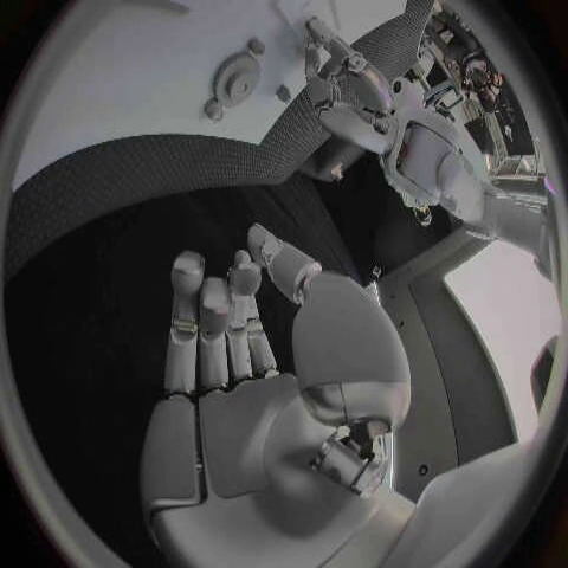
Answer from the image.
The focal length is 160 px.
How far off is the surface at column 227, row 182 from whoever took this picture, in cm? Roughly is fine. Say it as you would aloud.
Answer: thirty-five centimetres
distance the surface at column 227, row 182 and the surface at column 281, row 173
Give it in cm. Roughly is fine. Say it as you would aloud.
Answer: twenty-eight centimetres
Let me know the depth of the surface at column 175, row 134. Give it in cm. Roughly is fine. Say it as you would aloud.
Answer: fourteen centimetres
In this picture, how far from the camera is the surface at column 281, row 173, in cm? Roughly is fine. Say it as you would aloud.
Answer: fifty-six centimetres
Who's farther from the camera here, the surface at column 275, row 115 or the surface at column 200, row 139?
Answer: the surface at column 275, row 115
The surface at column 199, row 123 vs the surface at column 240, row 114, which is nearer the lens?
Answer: the surface at column 199, row 123
